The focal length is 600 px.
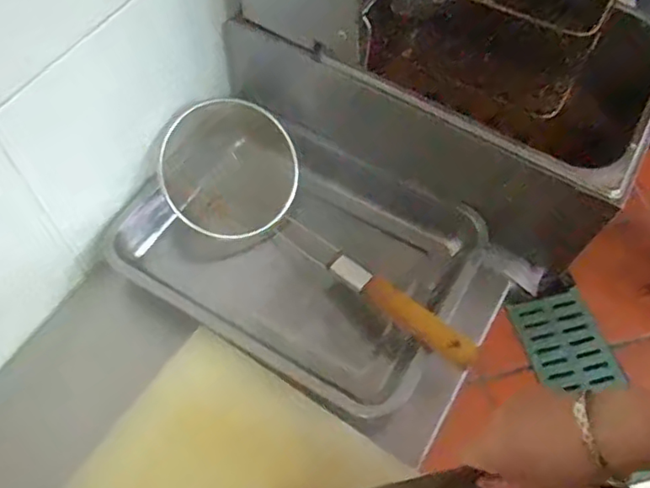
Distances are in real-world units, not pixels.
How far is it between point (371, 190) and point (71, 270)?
34.1 centimetres

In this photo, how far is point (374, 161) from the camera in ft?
2.278

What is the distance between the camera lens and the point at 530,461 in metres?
0.427

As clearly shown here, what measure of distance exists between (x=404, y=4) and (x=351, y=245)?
0.875 feet

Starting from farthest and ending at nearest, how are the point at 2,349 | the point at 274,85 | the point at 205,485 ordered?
the point at 274,85 > the point at 2,349 > the point at 205,485

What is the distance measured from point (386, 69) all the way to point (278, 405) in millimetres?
386

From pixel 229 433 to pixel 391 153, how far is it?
35.0 cm

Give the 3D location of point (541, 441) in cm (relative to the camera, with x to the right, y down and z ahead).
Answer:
(14.9, 13.5, 42.0)

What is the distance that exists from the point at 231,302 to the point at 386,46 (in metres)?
0.330

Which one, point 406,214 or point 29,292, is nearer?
point 29,292

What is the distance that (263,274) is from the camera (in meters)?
0.670

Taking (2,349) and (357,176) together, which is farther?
(357,176)

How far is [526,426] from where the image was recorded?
42.7 cm

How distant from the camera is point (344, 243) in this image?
696 millimetres

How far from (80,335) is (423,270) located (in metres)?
0.384

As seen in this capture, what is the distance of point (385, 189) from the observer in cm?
69.3

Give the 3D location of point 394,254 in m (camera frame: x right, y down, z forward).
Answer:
(0.079, 0.012, 0.687)

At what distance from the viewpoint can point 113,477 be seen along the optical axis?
499 millimetres

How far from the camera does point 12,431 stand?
625 mm

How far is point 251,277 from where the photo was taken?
667mm

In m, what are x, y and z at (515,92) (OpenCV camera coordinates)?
(0.197, -0.157, 0.624)

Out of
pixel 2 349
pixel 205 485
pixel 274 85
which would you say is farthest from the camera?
pixel 274 85

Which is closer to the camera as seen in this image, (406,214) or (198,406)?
(198,406)
